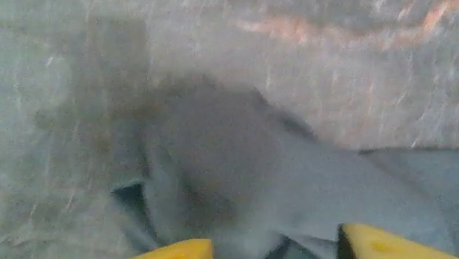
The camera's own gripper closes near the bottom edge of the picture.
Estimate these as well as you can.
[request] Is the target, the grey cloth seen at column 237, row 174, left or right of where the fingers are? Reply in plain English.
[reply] Looks like left.
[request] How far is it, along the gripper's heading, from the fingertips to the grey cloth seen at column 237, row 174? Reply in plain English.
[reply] Approx. 6.2 centimetres.
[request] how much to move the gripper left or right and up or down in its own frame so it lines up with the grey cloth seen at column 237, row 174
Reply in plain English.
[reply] Go 1.4 centimetres to the left and 2.8 centimetres down.
